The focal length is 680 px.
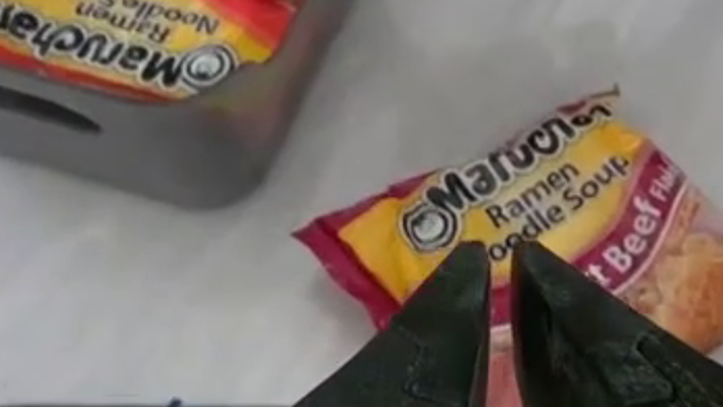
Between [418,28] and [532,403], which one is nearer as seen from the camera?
[532,403]

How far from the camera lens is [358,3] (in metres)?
0.315

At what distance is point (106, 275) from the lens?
0.257m

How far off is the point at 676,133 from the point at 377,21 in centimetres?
14.4

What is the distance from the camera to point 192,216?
0.266 meters

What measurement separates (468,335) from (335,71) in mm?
237

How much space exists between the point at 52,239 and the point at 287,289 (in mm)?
90

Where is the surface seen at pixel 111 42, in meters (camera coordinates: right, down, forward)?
(-0.092, -0.060, 0.259)

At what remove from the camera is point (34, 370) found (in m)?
0.242

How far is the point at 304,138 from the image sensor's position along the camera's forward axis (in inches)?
11.10

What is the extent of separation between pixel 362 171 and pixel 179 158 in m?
0.073

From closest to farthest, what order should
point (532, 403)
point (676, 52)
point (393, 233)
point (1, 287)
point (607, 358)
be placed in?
point (607, 358) → point (532, 403) → point (393, 233) → point (1, 287) → point (676, 52)

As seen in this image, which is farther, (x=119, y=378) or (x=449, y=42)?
(x=449, y=42)

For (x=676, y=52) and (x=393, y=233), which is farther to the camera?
(x=676, y=52)

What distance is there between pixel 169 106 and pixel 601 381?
17.2 centimetres

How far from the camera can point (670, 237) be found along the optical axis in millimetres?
211

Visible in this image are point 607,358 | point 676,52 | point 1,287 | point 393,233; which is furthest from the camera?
point 676,52

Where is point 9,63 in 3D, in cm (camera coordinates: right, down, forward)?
(-12.9, -5.2, 26.2)

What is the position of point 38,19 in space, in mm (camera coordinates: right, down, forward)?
(-120, -69, 263)

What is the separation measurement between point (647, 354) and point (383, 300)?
0.155 meters

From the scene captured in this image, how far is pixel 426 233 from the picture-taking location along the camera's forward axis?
0.734 ft

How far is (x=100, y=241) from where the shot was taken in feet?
0.863

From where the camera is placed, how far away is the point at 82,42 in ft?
0.851
